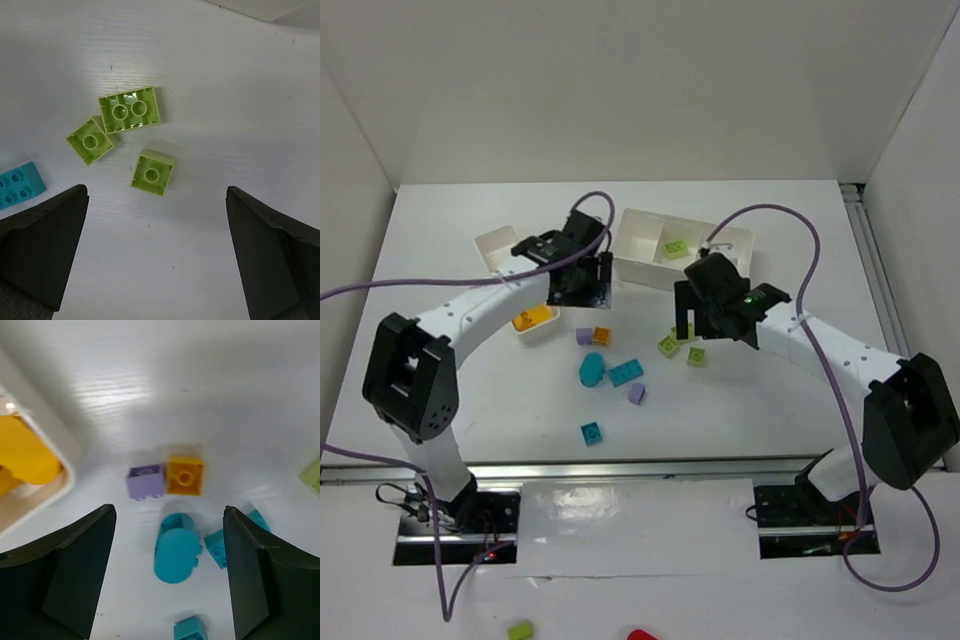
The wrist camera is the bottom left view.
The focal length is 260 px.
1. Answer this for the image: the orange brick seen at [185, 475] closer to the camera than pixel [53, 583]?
no
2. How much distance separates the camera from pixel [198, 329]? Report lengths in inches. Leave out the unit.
8.3
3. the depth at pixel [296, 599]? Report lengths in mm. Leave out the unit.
52
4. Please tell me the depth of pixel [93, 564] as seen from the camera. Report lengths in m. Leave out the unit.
0.117
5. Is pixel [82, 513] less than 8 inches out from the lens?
no
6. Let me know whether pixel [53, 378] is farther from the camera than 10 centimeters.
yes
